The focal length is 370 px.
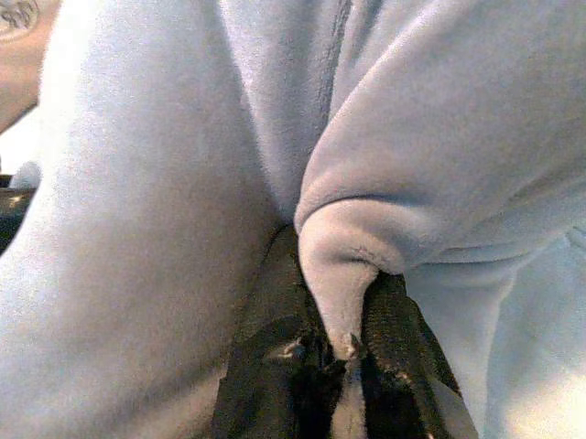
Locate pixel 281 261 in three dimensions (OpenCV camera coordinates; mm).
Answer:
(-2, 8, 71)

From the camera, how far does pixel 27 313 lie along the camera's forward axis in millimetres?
69

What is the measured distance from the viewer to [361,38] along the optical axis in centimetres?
6.5

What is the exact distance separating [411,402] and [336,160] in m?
0.041

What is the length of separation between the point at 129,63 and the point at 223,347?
61mm

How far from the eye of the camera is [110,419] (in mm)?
71

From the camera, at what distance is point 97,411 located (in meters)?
0.071

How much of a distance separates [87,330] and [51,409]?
0.052 feet

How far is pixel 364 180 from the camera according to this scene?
6.3cm

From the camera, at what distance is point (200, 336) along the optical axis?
7.9 centimetres

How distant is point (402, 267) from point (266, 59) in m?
0.047

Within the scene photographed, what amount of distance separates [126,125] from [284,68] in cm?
3.2

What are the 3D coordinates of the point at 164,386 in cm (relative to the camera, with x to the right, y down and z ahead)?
(-2.6, 3.4, 7.5)

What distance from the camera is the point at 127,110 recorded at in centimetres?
7.0

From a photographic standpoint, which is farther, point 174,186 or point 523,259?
point 523,259

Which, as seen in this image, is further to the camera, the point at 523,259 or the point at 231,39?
the point at 523,259

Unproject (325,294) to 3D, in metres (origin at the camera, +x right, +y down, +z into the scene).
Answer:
(0.006, 0.013, 0.063)

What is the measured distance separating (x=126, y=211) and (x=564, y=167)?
77 mm

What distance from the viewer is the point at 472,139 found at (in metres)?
0.057

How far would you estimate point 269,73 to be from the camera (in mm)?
73
